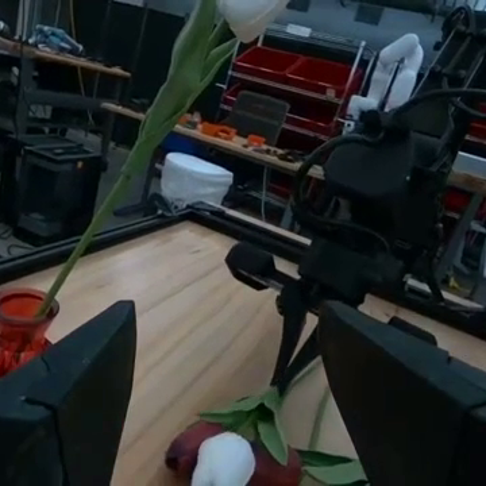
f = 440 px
To retreat from the vase, should a gripper at the image's centre head right or left in the picture?
Right.

If a wiper moved rightward across the whole photo, which would it pass later, the white flower near <226, 458> or the vase?
The white flower.

